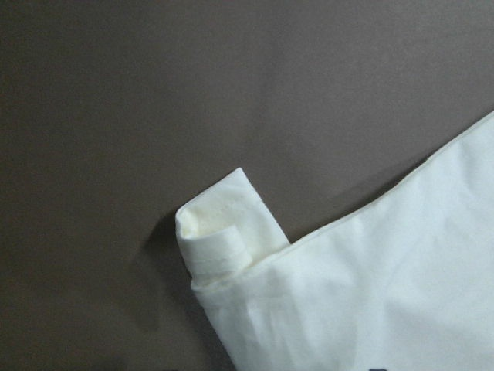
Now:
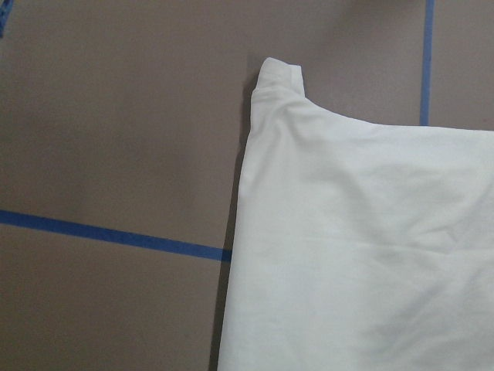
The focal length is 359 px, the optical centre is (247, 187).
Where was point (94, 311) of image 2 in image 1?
out of view
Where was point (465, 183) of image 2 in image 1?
out of view
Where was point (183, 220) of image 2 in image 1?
out of view
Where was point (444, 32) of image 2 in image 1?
out of view
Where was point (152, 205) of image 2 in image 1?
out of view
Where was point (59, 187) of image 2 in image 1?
out of view
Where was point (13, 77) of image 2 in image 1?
out of view
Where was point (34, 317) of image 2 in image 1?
out of view
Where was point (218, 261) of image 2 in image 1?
out of view
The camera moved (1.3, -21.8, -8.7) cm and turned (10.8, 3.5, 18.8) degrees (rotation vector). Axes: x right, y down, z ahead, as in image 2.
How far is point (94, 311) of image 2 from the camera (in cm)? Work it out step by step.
Same point in image 1: out of view, so can't triangulate
Estimated depth ~ 26.7 cm
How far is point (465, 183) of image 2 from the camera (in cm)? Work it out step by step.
Same point in image 1: out of view, so can't triangulate
Estimated depth ~ 35.5 cm
